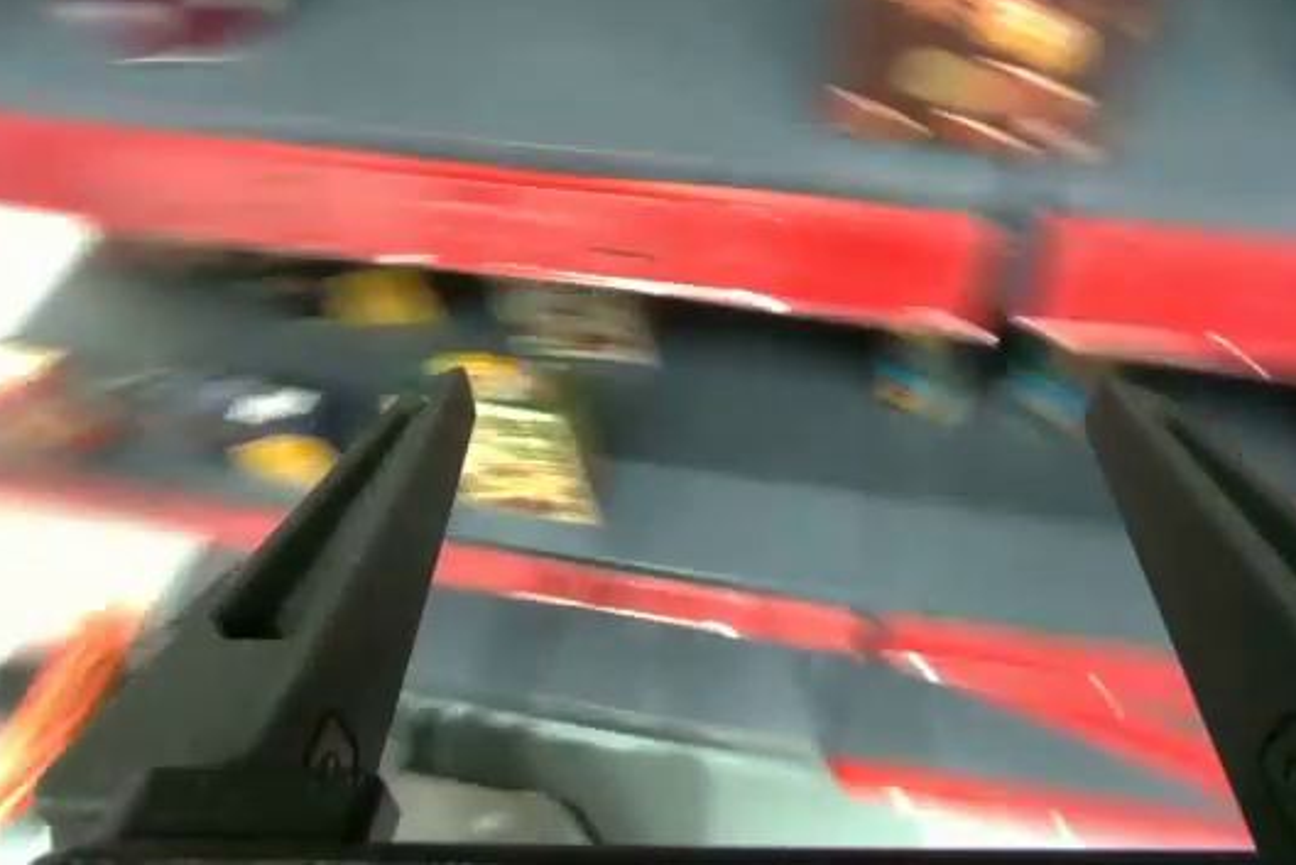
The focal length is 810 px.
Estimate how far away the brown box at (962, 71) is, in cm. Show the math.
Physical size ≈ 8.2 cm
Opposite edges: (846, 71), (1120, 71)
Size in the image = 1120 − 846 = 274 px
Depth = focal length × physical size ÷ size in the image = 810 × 8.2 ÷ 274 = 24.2 cm
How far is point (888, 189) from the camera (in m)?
0.265
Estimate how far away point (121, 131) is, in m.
0.288
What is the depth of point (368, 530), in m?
0.088
